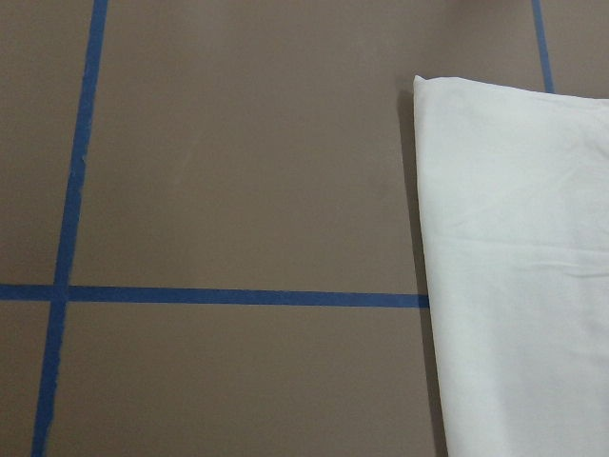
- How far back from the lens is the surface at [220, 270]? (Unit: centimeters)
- 30.4 cm
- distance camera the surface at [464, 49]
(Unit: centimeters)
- 40.2 cm
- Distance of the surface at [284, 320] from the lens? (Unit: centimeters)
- 30.6 cm
